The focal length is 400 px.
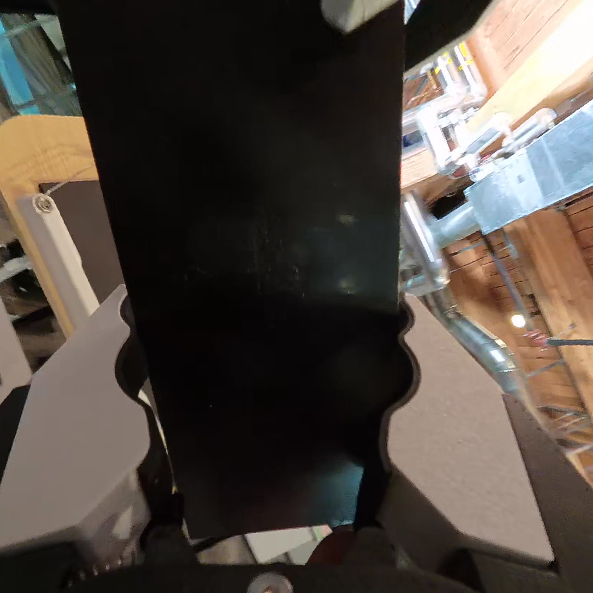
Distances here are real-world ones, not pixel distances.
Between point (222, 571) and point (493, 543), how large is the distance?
0.133 ft

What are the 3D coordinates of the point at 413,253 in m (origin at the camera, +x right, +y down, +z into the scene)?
(0.922, -0.315, 3.290)

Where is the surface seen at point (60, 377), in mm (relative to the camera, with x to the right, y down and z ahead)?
(-54, 19, 84)

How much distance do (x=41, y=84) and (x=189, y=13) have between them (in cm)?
507.4

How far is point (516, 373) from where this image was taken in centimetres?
313.9

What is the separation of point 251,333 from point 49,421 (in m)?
0.052

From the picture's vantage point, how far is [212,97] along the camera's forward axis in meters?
0.091

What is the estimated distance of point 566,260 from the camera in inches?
119.23

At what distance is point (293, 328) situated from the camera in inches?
4.30

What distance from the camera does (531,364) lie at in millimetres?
4065

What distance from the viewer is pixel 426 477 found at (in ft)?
0.225

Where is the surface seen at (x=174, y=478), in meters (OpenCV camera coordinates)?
(-0.039, 0.058, 0.118)

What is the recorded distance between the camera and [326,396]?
0.116 metres

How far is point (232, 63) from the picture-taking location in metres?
0.090

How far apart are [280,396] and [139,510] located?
0.179ft

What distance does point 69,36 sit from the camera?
3.31 inches
